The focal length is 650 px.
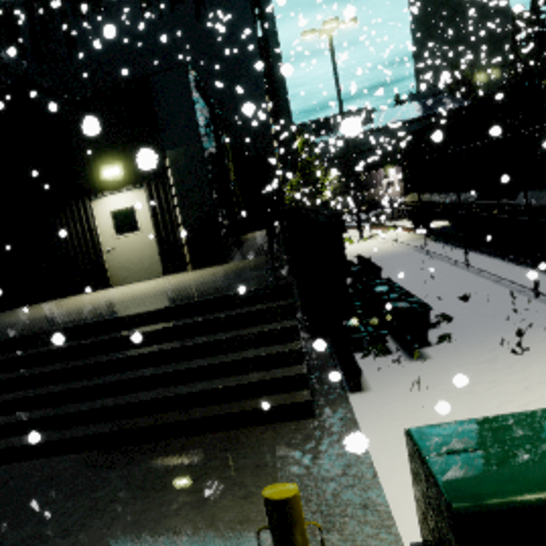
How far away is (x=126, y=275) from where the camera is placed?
17.6 meters

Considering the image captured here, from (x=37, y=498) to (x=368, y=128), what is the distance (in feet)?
236

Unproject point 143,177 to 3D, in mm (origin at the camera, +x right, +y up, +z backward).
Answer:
(-3501, 2468, -17304)

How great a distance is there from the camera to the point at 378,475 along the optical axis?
6781mm

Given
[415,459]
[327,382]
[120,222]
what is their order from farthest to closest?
[120,222] > [327,382] > [415,459]

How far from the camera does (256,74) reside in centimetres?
3252

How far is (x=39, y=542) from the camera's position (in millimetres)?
6041

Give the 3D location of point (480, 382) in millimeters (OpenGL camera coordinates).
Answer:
(2665, -1525, -9301)

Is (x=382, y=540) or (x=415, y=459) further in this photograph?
(x=382, y=540)

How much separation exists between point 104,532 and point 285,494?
3.29m

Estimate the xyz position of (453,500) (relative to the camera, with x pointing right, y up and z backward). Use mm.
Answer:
(946, -1241, -3634)

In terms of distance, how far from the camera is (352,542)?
539 centimetres

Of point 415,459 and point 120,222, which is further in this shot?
point 120,222

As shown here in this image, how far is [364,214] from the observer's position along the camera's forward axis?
58.0 m

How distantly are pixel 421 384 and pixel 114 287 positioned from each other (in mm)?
10337

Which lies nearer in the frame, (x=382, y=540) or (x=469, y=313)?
(x=382, y=540)

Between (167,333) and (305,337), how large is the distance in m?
3.96

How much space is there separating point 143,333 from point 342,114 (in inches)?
974

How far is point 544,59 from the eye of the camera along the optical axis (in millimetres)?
81532

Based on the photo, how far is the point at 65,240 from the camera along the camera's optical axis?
17451mm

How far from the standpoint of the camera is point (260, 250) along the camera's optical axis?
19.6 meters

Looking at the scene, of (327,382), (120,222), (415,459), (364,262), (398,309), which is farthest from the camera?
(364,262)

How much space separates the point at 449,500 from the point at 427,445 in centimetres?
78
